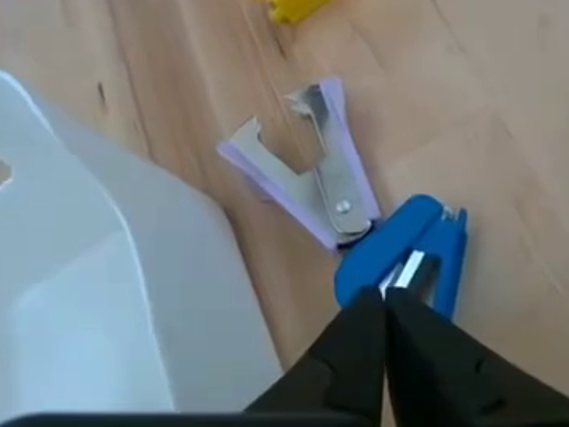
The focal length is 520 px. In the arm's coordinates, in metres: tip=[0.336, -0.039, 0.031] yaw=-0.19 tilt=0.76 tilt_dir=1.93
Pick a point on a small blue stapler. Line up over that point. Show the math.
Small blue stapler: at (409, 253)
Spot straight below the gripper: (438, 322)
Error right in the picture ≈ -0.005 m
Error up in the picture ≈ 0.019 m
Picture right, in the arm's axes = (cos(yaw), sin(yaw)) = (cos(-0.19), sin(-0.19)) = (0.982, -0.189)
Picture up, in the arm's axes = (-sin(yaw), cos(yaw)) = (0.189, 0.982)
Move = error right × picture right + error up × picture up = -0.005 × (0.982, -0.189) + 0.019 × (0.189, 0.982) = (-0.001, 0.020) m
Target = tip + move = (0.336, -0.039) + (-0.001, 0.020) = (0.335, -0.019) m
Length of the move = √((-0.001)² + 0.020²) = 0.02002 m
Lined up before the move (within 0.02 m)? 0.02002 ≥ 0.02, so no
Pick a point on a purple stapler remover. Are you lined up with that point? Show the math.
Purple stapler remover: at (325, 195)
Spot straight below the gripper: (438, 322)
Error right in the picture ≈ -0.029 m
Error up in the picture ≈ 0.037 m
Picture right, in the arm's axes = (cos(yaw), sin(yaw)) = (cos(-0.19), sin(-0.19)) = (0.982, -0.189)
Picture up, in the arm's axes = (-sin(yaw), cos(yaw)) = (0.189, 0.982)
Move = error right × picture right + error up × picture up = -0.029 × (0.982, -0.189) + 0.037 × (0.189, 0.982) = (-0.021, 0.042) m
Target = tip + move = (0.336, -0.039) + (-0.021, 0.042) = (0.315, 0.003) m
Length of the move = √((-0.021)² + 0.042²) = 0.047 m
Lined up (within 0.02 m)? 0.047 ≥ 0.02, so no
